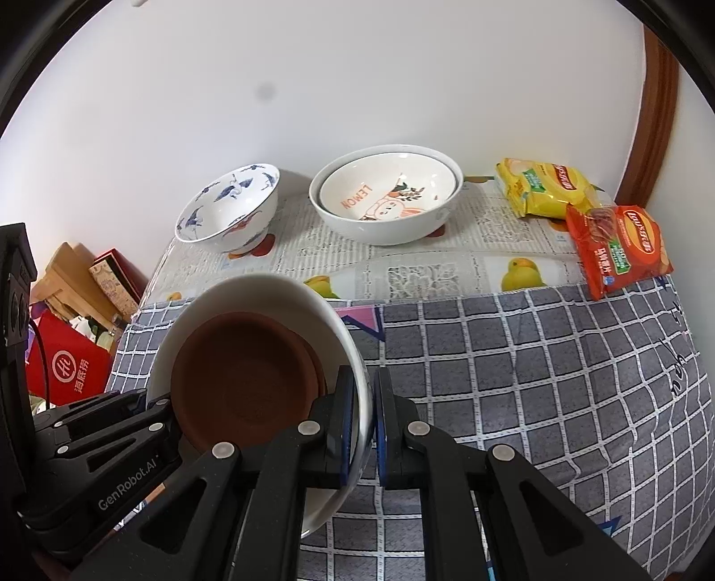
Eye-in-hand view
depth check: point (409, 258) beyond point (581, 423)?
A) No
B) Yes
B)
depth check: point (405, 492) beyond point (350, 234)?
A) No
B) Yes
A)
depth check: point (212, 297) beyond point (149, 164)?
A) Yes
B) No
B)
Give the depth of point (494, 119) relative to the camera.
A) 32.6 cm
B) 60.3 cm
C) 111.5 cm
A)
how far away is point (350, 234) from point (212, 297)
A) 34.1 cm
B) 20.8 cm
C) 55.8 cm
D) 12.7 cm
B)
